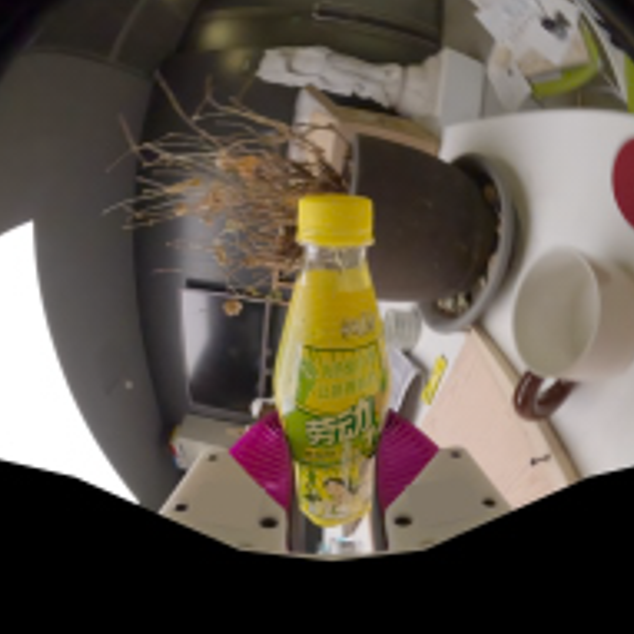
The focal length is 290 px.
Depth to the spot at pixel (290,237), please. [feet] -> 1.2
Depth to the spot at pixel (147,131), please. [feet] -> 6.4
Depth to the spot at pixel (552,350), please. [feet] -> 0.5
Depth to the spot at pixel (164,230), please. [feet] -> 8.0
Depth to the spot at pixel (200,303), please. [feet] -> 8.7
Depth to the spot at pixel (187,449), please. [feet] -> 10.6
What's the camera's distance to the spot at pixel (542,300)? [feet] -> 0.6
